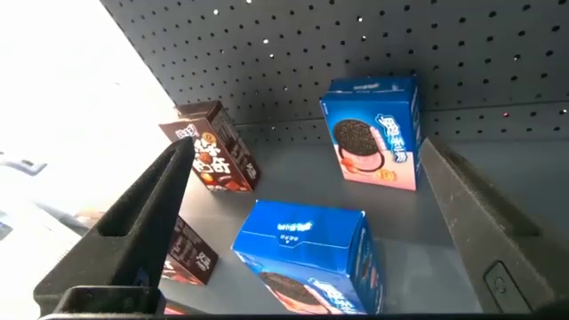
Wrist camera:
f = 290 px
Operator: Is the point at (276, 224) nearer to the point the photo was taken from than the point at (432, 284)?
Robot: Yes
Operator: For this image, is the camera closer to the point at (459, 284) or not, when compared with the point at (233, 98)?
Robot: Yes
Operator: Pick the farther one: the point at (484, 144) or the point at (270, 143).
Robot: point at (270, 143)
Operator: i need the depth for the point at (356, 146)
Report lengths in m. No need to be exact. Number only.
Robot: 0.35
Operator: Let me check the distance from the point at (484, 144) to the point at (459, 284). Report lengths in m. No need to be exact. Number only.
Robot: 0.20
